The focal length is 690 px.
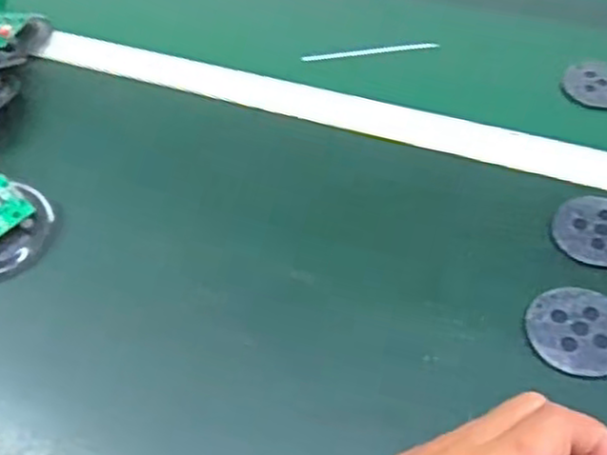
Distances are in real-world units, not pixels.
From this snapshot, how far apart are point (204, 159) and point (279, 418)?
26.1cm

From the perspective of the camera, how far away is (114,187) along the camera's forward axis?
56.7cm

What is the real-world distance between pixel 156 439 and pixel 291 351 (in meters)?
0.10

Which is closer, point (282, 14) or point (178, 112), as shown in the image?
point (178, 112)

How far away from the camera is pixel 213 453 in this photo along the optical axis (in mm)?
414

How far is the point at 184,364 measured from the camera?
45.0 cm

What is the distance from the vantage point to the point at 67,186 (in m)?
0.56

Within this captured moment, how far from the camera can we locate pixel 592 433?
0.30m

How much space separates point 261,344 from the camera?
46.0cm

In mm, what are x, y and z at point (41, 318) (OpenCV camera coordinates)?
(-184, 64, 479)

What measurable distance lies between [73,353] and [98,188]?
0.16 metres

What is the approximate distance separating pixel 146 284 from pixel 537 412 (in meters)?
0.29

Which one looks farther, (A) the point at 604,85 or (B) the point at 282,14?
(B) the point at 282,14

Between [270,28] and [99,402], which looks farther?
[270,28]

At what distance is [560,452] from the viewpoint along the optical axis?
0.954 feet

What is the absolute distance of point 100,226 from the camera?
533 millimetres

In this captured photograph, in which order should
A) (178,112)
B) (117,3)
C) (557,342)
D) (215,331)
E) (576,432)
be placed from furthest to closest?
(117,3)
(178,112)
(215,331)
(557,342)
(576,432)

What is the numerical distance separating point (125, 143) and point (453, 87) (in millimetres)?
647

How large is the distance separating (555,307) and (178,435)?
249 mm

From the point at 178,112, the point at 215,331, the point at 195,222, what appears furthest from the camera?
the point at 178,112

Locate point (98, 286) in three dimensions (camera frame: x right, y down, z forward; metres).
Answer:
(-0.148, 0.042, 0.495)

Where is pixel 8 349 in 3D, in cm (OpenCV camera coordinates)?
(-20.1, 8.3, 46.4)

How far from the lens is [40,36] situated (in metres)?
0.69
